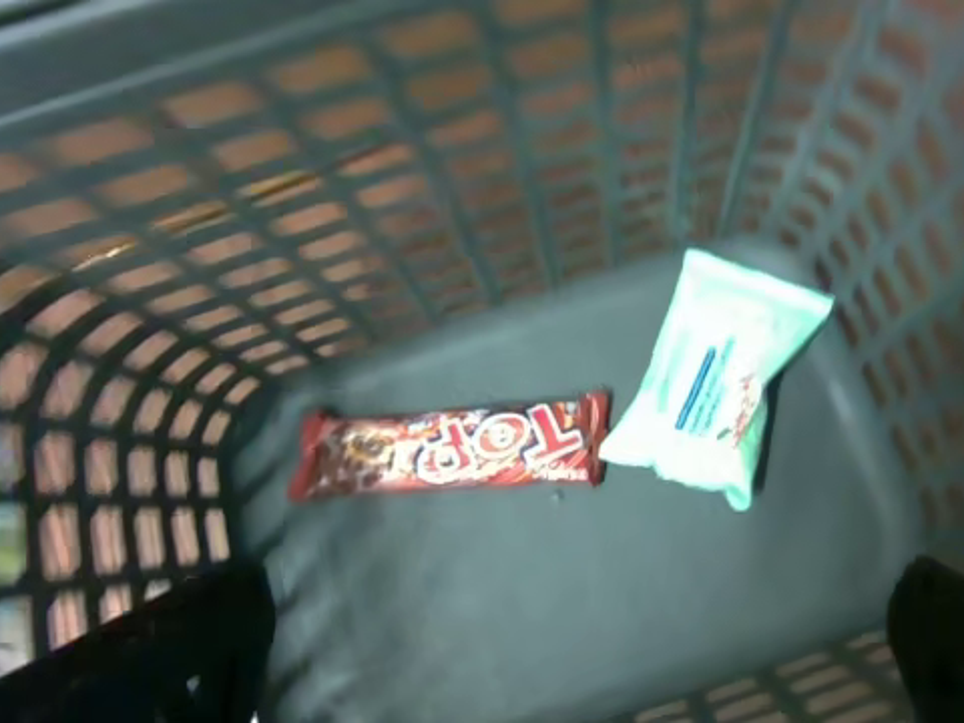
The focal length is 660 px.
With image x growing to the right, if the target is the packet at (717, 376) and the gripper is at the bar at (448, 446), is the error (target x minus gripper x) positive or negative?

positive

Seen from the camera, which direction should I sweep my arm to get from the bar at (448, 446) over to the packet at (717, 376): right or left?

right

